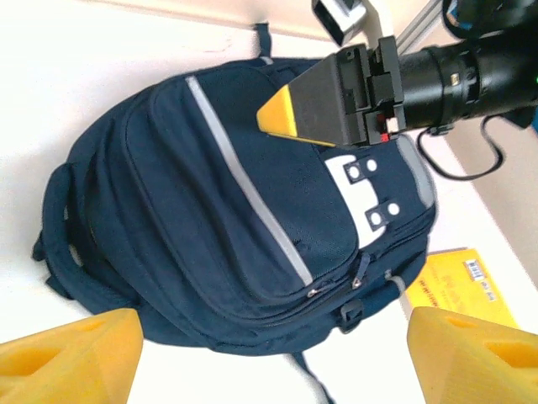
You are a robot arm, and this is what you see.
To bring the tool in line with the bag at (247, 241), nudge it left.
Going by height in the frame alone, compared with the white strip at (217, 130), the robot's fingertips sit lower.
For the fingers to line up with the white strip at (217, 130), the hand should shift 53mm to the left.
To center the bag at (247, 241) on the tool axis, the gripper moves 22mm to the left and 89mm down.
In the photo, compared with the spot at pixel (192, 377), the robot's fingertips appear higher.
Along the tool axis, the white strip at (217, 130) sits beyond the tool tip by 245mm.
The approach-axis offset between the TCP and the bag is 181mm.
